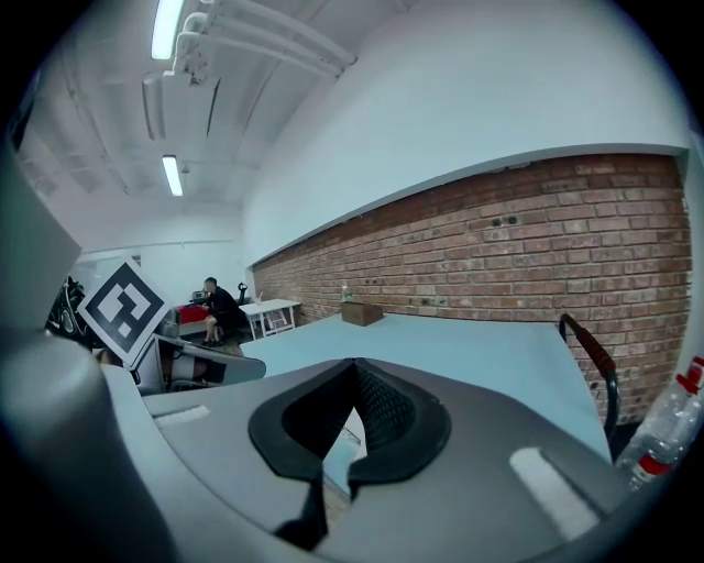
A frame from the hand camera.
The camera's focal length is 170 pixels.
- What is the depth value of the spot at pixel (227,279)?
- 3.393 meters
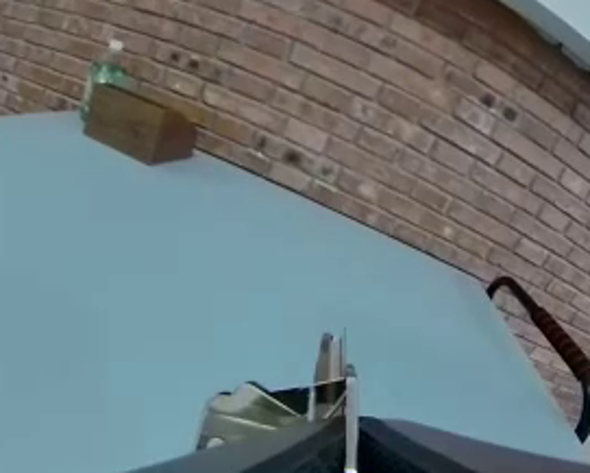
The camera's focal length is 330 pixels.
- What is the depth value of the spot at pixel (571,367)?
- 0.404 meters
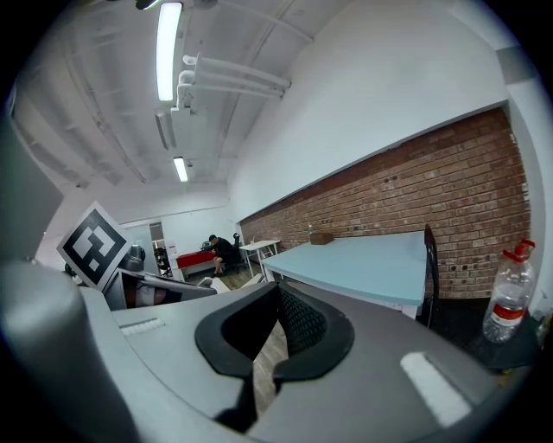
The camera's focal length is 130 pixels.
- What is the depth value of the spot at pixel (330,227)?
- 1.427 meters
